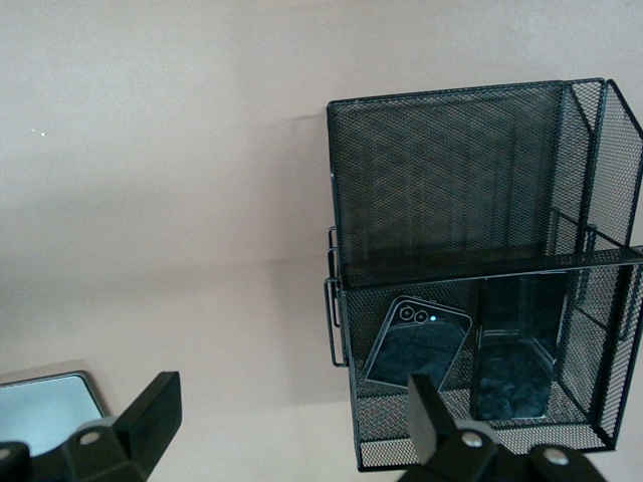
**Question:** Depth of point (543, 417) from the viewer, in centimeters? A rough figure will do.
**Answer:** ~37 centimeters

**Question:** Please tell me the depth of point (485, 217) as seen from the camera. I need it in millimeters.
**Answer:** ~437 millimeters

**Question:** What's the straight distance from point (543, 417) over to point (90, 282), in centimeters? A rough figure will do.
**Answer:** ~51 centimeters

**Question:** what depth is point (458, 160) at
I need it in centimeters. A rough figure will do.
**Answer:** ~41 centimeters

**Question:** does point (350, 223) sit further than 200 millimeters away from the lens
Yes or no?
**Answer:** yes

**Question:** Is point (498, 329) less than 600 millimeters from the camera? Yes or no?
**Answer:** yes

